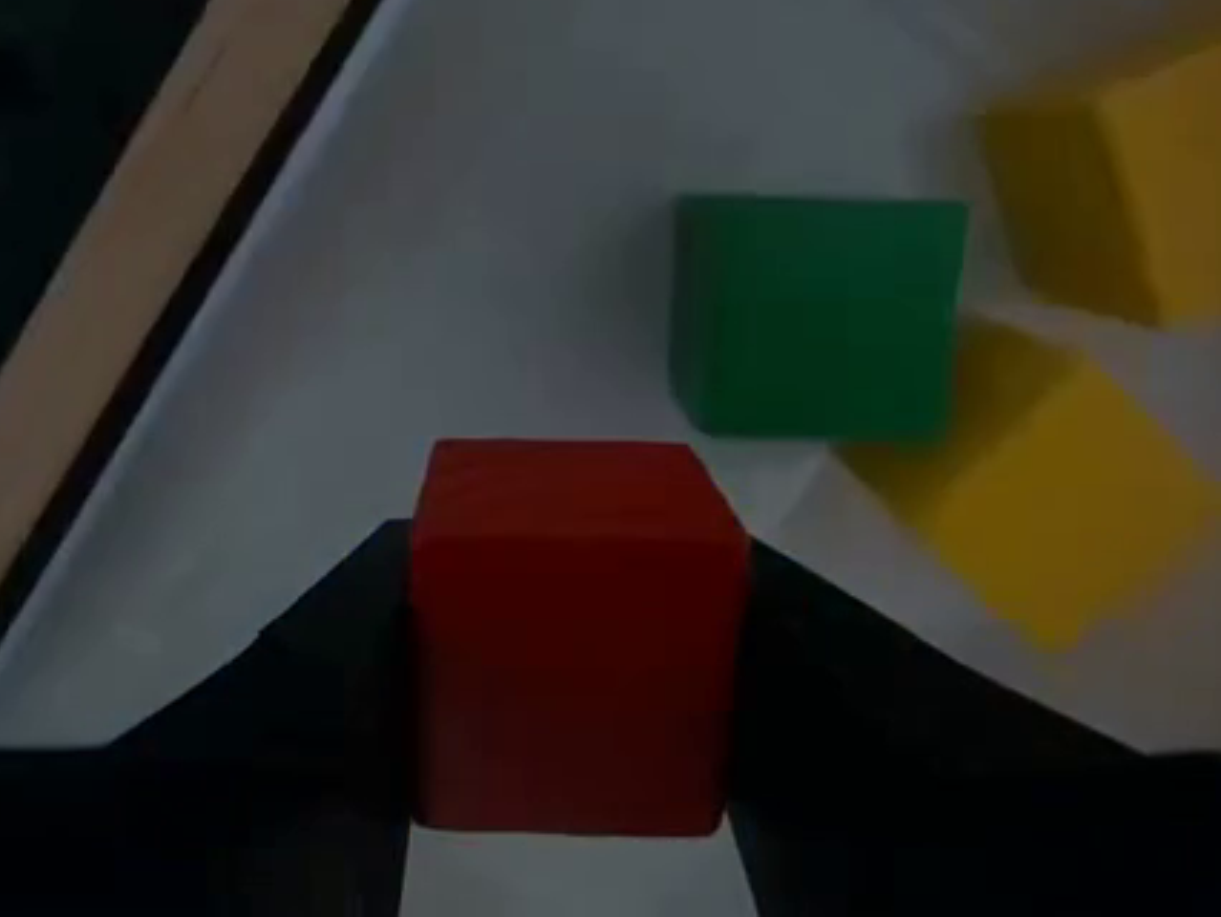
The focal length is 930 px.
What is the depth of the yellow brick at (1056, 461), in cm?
11.1
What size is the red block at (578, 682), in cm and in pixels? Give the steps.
Actual size ≈ 3.9 cm
Endpoints: (578, 442), (578, 832)
Apparent size = 832 - 442 = 390 px
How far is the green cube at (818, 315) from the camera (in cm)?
10.7
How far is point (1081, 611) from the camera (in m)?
0.12
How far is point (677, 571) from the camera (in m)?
0.08
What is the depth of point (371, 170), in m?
0.14
